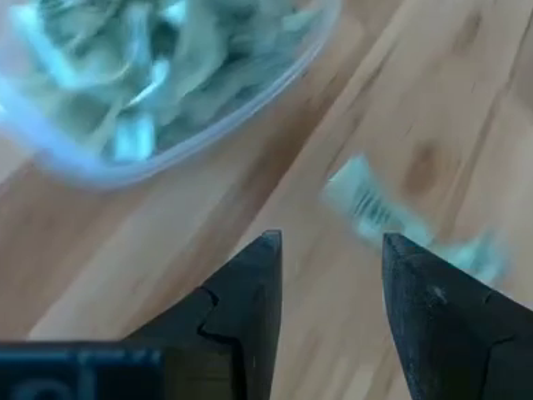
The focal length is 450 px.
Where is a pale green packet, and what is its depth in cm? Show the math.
Pixel: (354, 193)
Edges: (332, 177), (496, 278)
Apparent span = √((496 - 332)² + (278 - 177)²) = 193 px
Actual span ≈ 10.2 cm
Distance = focal length · actual span / apparent span = 450 · 10.2 / 193 = 23.8 cm
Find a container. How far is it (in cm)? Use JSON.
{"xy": [7, 108], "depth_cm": 13.5}
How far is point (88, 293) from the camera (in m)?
0.167
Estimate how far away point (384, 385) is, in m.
0.206
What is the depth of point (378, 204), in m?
0.224
